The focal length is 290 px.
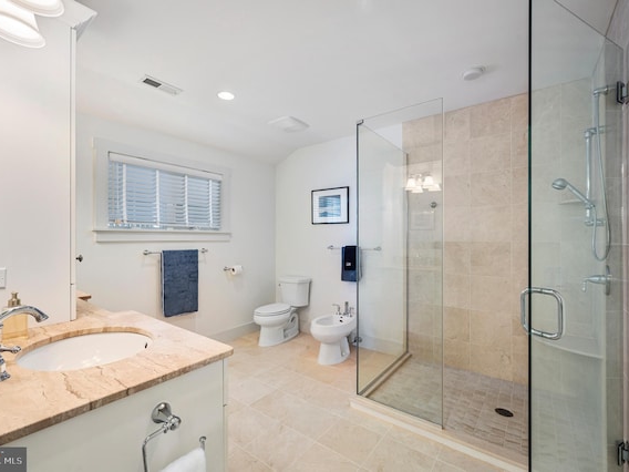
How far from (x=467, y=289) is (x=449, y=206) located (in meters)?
0.76

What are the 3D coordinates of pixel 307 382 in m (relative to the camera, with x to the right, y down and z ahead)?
(-0.07, 1.24, 2.43)

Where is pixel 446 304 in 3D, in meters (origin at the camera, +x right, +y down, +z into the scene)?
(1.22, 0.63, 2.70)

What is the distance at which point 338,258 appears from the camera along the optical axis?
3358 millimetres

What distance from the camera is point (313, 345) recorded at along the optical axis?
10.6 ft

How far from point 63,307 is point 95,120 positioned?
5.73 ft

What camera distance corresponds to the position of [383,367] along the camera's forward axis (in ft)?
8.45

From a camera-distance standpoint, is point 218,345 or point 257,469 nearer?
point 218,345

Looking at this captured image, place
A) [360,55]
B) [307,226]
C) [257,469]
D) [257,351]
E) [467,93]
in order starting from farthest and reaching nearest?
[307,226] > [257,351] > [467,93] > [360,55] > [257,469]

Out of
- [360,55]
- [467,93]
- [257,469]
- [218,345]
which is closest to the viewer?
[218,345]

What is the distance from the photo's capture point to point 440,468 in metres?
1.58

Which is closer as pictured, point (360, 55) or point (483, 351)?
point (360, 55)

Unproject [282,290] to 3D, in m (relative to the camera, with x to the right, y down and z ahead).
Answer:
(-0.40, 0.68, 3.55)

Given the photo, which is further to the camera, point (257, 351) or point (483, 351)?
point (257, 351)

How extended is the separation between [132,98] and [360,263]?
2.35m

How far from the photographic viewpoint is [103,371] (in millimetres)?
873

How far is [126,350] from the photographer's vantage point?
4.04ft

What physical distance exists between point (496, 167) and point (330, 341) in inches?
82.5

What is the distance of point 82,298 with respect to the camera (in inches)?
70.5

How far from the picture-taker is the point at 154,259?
271 cm

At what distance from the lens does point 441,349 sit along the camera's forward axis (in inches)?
88.4

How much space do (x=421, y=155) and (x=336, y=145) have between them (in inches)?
44.2

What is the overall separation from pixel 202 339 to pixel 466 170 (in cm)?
250
